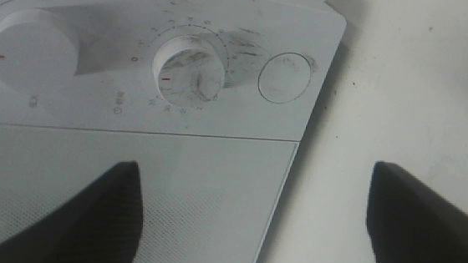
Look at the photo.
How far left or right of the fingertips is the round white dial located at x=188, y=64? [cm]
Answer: left by 3
